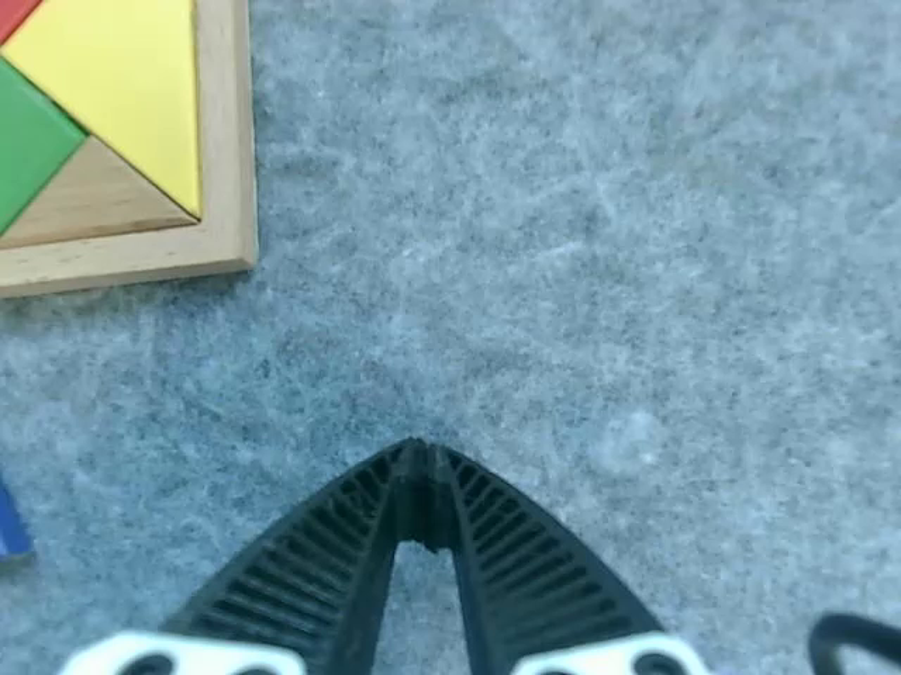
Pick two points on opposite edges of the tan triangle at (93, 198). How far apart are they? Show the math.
Actual size ≈ 2.3 cm
Edge pixels: (86, 140), (98, 235)
Size in pixels = √((98 - 86)² + (235 - 140)²) = 96 px
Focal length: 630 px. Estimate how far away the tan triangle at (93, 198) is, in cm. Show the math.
Depth = focal length · actual size / size in pixels = 630 · 2.3 / 96 = 15.1 cm
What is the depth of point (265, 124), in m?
0.153
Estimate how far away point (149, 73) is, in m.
0.148
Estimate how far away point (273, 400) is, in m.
0.143
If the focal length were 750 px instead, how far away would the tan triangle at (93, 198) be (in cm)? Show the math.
Depth = focal length · actual size / size in pixels = 750 · 2.3 / 96 = 18.0 cm
